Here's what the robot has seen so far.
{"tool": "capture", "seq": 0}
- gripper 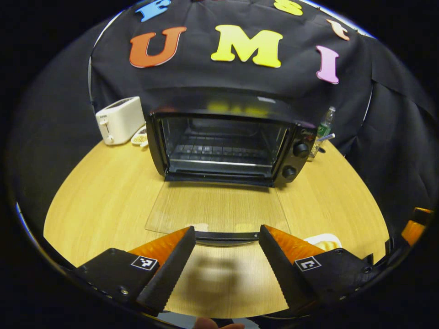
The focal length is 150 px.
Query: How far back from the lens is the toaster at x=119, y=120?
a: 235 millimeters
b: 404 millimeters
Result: b: 404 millimeters
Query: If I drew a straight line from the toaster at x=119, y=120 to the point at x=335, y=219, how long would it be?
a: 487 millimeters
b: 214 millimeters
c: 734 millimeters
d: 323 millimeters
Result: c: 734 millimeters
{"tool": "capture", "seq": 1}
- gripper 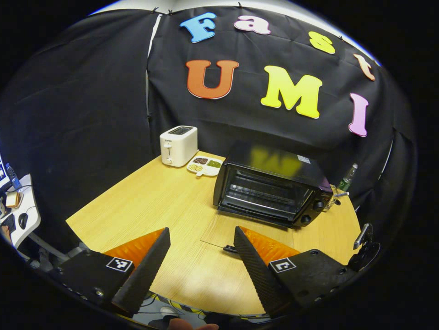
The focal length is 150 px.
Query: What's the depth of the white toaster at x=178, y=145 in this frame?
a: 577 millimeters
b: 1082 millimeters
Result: a: 577 millimeters
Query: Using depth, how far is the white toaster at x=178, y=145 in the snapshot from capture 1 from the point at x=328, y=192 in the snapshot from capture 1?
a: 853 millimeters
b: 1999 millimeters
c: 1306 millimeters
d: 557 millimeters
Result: d: 557 millimeters
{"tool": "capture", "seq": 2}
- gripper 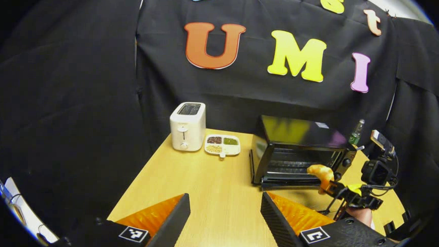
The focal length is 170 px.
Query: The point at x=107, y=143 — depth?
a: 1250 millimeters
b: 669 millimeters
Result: b: 669 millimeters
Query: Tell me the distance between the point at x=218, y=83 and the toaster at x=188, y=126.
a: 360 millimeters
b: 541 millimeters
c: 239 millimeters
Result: a: 360 millimeters
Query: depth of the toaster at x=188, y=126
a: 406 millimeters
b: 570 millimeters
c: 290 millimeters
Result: b: 570 millimeters
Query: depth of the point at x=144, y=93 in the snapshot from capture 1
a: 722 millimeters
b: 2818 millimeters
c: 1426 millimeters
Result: a: 722 millimeters
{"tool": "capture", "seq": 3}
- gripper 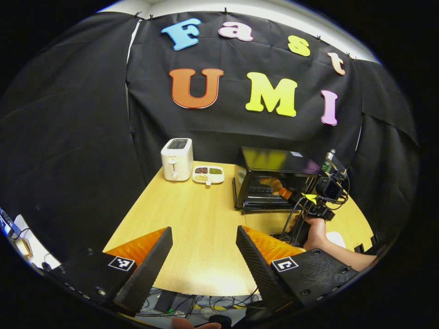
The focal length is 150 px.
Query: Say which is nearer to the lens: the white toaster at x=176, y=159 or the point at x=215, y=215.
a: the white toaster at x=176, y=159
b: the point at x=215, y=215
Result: b: the point at x=215, y=215
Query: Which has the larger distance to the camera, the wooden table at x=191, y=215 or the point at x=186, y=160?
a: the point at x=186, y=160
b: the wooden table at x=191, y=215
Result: a: the point at x=186, y=160
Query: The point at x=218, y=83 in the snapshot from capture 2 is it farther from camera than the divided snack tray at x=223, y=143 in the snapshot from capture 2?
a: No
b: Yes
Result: b: Yes
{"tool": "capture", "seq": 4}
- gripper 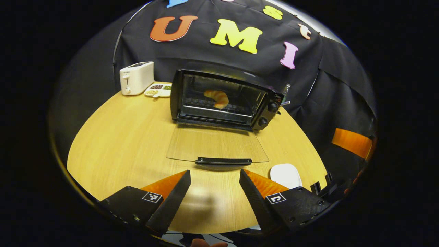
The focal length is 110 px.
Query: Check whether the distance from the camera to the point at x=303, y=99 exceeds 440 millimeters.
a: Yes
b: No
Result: a: Yes
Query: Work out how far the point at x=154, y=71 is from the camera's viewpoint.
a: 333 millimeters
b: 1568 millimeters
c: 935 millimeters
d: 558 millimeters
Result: d: 558 millimeters
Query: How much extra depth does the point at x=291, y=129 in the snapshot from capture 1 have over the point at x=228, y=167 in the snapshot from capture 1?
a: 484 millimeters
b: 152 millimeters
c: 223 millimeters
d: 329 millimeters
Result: d: 329 millimeters
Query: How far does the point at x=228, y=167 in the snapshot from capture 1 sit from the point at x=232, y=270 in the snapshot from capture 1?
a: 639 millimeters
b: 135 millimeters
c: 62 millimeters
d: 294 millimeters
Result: d: 294 millimeters
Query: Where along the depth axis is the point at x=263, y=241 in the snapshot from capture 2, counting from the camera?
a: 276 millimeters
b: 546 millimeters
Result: a: 276 millimeters
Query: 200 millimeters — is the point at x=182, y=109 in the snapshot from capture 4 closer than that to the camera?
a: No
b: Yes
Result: a: No
